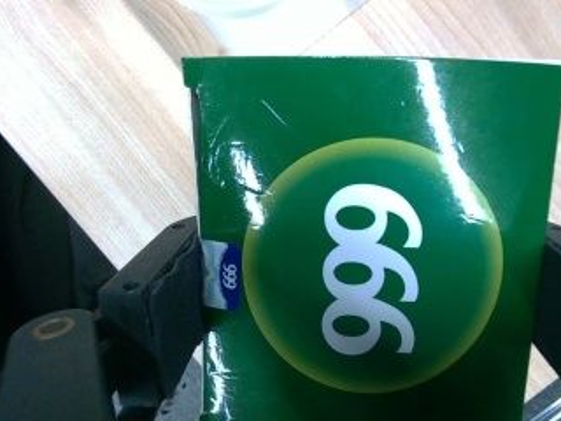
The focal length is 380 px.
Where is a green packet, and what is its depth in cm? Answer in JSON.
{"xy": [376, 158], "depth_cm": 7.4}
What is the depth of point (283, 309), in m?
0.080
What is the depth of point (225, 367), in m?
0.084
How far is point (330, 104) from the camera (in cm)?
7.2
